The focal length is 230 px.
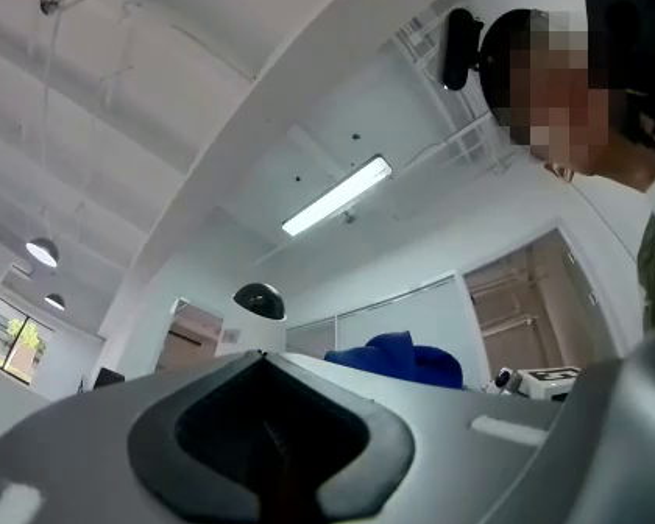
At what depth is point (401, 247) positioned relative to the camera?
267.6 centimetres

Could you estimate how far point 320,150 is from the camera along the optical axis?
2472 mm

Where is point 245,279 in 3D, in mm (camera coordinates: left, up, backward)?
(1220, -288, -3411)

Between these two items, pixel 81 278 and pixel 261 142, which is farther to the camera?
pixel 81 278

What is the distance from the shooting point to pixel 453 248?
90.23 inches

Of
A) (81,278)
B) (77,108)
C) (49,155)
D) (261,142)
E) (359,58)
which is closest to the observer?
(359,58)

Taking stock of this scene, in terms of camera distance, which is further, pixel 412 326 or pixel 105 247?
pixel 105 247

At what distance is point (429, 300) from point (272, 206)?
88.49 inches

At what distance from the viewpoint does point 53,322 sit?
3.106 meters

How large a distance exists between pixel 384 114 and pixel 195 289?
3011mm

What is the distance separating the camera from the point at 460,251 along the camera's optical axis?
2227 mm

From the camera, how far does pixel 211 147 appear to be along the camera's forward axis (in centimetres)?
84.6

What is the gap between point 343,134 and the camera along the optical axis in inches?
94.28

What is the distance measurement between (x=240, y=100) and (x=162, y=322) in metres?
2.472

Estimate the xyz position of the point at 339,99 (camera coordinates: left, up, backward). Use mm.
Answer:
(-193, 1601, -2077)

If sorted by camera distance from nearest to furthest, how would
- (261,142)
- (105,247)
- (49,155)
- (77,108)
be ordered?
(261,142) → (77,108) → (49,155) → (105,247)

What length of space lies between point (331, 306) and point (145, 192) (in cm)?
292.6

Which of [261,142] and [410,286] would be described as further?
[410,286]

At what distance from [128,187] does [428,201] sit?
12.795 ft

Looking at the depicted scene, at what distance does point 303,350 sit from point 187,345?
13.455 feet

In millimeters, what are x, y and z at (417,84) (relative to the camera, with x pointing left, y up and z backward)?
(-967, 1662, -1971)

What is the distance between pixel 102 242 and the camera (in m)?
2.991

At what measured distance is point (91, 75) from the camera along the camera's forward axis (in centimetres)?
122.6
